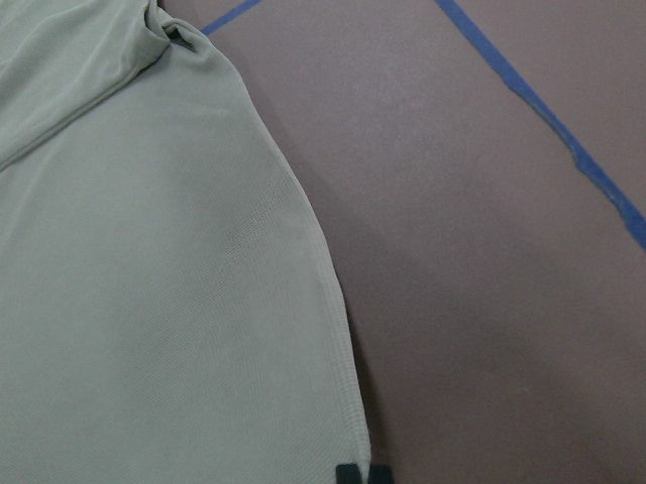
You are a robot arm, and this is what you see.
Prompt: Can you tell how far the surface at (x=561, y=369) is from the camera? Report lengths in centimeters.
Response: 21.8 cm, roughly.

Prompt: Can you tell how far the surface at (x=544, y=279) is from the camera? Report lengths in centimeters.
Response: 23.4 cm, roughly.

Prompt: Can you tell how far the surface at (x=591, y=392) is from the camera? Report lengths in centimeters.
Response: 21.1 cm, roughly.

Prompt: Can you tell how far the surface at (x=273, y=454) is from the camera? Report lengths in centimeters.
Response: 24.3 cm, roughly.

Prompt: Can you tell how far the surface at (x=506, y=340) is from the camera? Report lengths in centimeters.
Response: 22.9 cm, roughly.

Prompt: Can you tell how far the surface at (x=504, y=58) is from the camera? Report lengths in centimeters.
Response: 28.6 cm, roughly.

